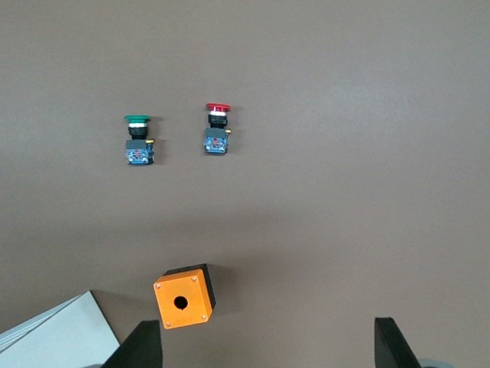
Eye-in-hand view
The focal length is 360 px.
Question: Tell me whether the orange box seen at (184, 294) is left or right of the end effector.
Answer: left

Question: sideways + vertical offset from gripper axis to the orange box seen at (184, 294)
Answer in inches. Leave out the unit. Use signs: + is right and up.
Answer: (-6.1, -5.7)

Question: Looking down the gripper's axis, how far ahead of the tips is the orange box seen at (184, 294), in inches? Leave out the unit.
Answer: 15.3

